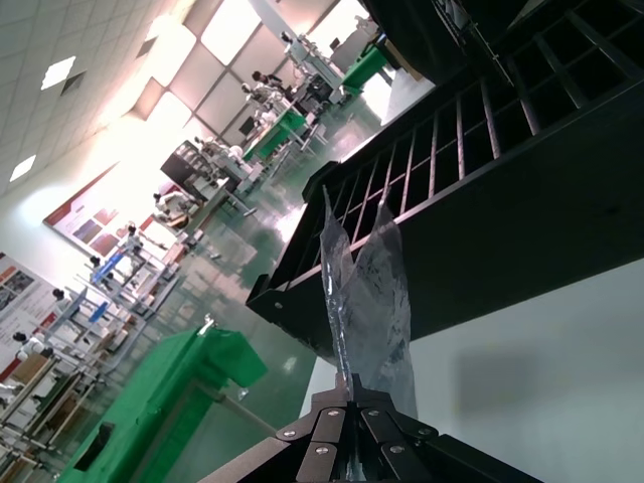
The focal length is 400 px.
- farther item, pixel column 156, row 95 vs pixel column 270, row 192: pixel column 156, row 95
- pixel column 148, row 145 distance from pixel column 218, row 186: 9.9 ft
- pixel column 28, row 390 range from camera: 19.1 ft
